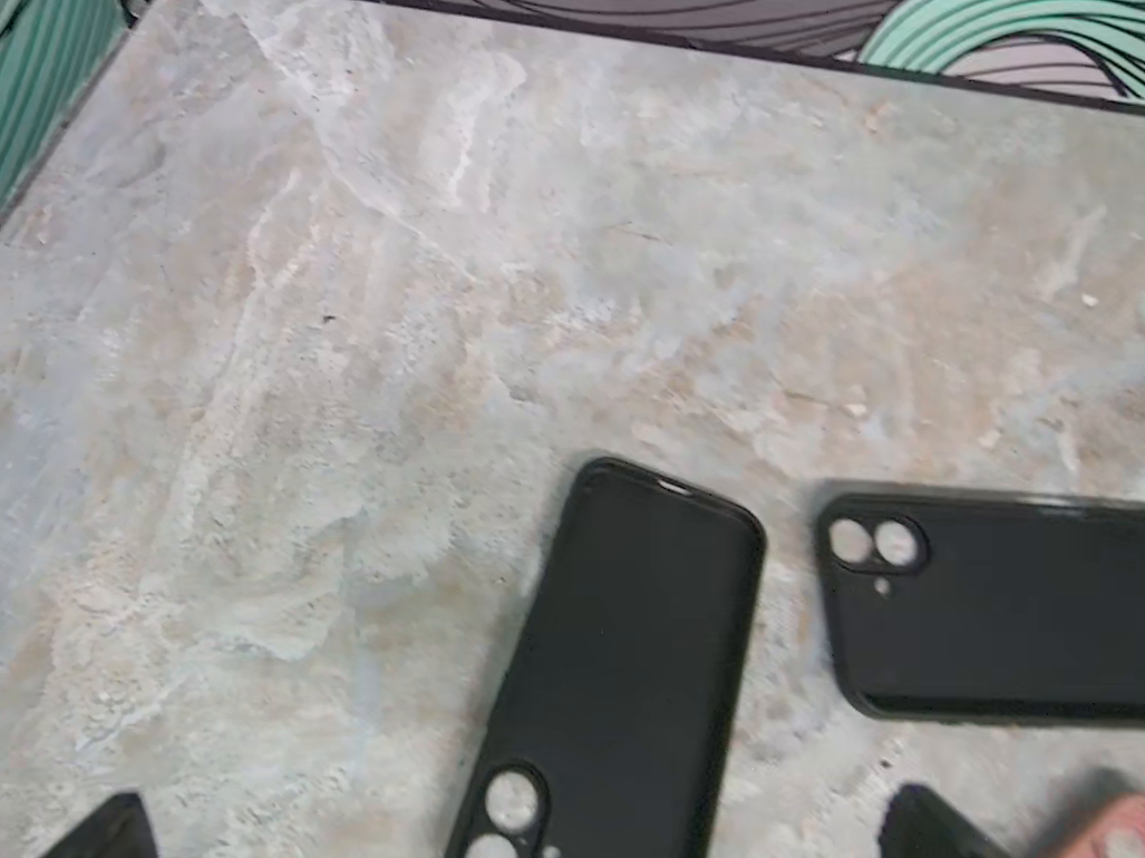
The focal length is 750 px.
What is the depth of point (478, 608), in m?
0.269
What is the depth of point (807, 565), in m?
0.282
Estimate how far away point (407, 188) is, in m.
0.370
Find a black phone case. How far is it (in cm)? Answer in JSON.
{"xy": [1059, 607], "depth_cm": 27.4}
